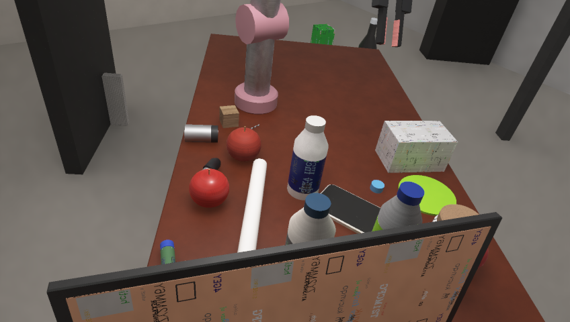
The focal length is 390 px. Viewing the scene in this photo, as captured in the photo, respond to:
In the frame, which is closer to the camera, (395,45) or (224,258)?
(224,258)

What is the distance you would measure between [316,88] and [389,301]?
27.44 inches

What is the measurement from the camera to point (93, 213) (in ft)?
5.13

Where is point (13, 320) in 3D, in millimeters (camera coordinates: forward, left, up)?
(1193, 827, -489)

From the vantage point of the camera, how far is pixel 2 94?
2.16 meters

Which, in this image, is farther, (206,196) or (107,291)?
(206,196)

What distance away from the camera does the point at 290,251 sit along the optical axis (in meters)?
0.28

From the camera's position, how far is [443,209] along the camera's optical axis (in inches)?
18.95

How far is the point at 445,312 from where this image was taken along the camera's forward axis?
0.40 m

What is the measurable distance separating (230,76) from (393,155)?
473mm

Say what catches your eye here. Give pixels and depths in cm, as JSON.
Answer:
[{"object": "box", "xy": [415, 146], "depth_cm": 70.8}, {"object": "battery", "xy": [201, 133], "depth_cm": 72.5}, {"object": "block", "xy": [229, 116], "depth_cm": 78.2}, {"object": "bottle", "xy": [308, 159], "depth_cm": 60.0}]

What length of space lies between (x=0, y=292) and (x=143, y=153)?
821 mm

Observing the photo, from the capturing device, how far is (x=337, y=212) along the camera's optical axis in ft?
2.05

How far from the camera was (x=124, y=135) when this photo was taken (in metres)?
2.00

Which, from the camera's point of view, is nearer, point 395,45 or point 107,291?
point 107,291

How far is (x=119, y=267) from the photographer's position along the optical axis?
1.38m

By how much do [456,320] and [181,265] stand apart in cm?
40.5

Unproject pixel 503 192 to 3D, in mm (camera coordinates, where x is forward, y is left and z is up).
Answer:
(1986, -1107, -159)
